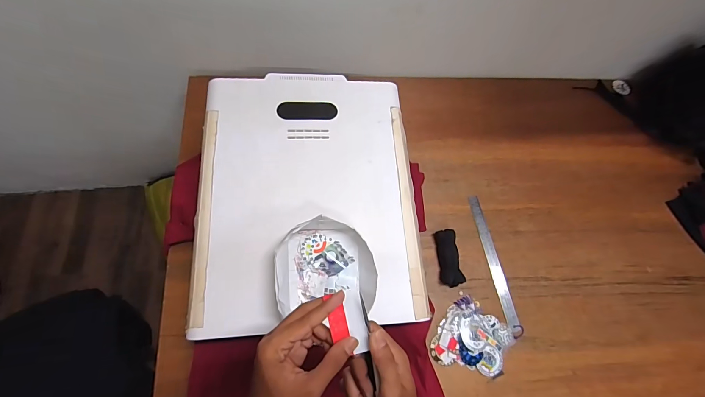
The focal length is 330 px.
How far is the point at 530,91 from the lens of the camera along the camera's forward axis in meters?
0.97

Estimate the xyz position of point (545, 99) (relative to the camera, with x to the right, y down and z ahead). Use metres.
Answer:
(0.568, -0.292, 0.974)

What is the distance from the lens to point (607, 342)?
76.1 centimetres

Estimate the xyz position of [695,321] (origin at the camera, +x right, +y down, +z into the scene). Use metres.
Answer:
(0.841, 0.302, 0.811)

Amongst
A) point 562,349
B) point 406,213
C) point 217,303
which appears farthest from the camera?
point 562,349

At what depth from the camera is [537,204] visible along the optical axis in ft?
2.92

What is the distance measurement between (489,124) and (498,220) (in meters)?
0.28

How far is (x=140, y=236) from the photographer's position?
1.50 meters

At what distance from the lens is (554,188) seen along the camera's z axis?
0.91m

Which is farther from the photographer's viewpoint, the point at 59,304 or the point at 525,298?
the point at 59,304

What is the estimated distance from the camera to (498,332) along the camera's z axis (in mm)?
735

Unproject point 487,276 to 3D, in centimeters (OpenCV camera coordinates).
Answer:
(31.7, 18.4, 78.0)

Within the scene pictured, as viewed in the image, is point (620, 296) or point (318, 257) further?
point (620, 296)

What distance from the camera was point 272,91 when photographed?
0.69 meters

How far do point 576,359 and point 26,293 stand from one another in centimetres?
196.1

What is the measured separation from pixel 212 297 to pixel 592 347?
0.82 meters

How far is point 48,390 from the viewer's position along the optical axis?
2.708 feet

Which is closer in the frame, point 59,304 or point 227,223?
point 227,223

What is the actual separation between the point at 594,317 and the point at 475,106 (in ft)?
1.97

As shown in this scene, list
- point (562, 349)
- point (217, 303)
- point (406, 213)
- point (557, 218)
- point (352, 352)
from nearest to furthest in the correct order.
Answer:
point (352, 352) < point (217, 303) < point (406, 213) < point (562, 349) < point (557, 218)

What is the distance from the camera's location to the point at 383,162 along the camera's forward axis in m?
0.66

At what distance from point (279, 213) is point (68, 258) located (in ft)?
4.66

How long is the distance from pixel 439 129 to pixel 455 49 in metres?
0.28
